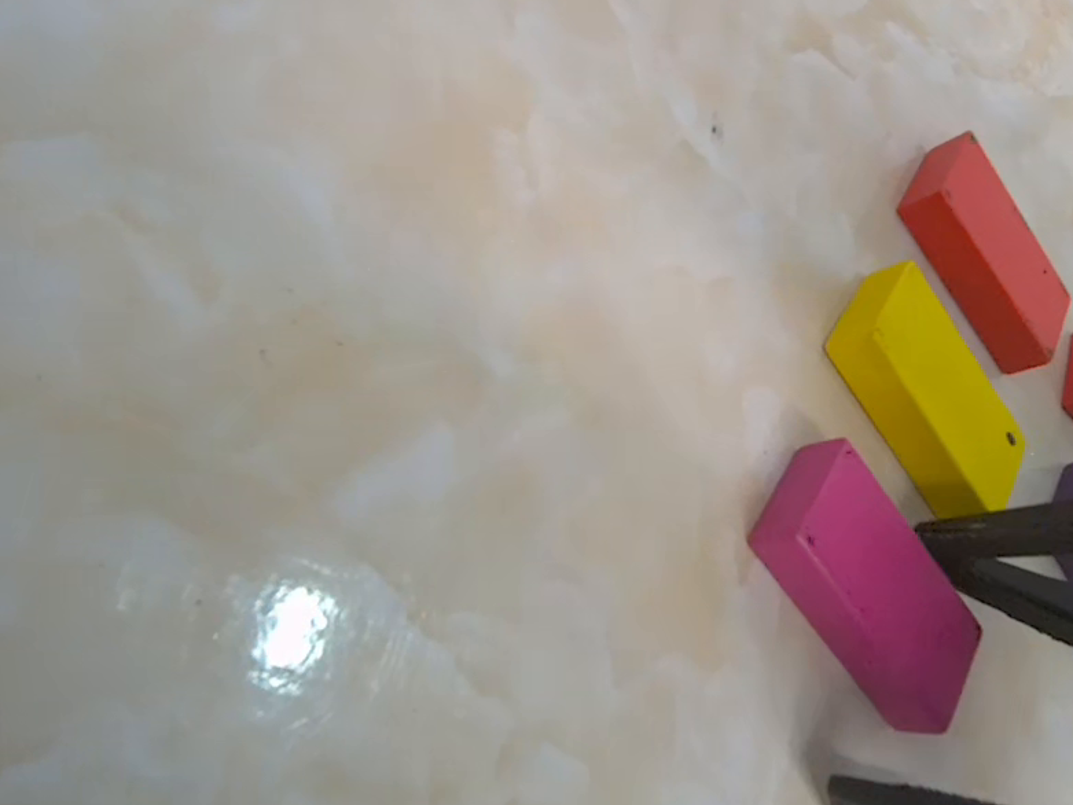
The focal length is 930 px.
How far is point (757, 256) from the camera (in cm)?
21.6
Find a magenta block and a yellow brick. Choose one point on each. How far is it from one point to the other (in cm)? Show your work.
Magenta block: at (833, 541), depth ~ 19.1 cm
Yellow brick: at (896, 346), depth ~ 21.9 cm
Gap in the image plane ~ 4.4 cm
Depth gap = 21.9 - 19.1 = 2.8 cm
Straight-line distance = sqrt(gap in the image plane**2 + depth gap**2) = sqrt(4.4**2 + 2.8**2) = 5.2 cm
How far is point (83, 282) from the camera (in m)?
0.13
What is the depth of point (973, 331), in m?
0.27
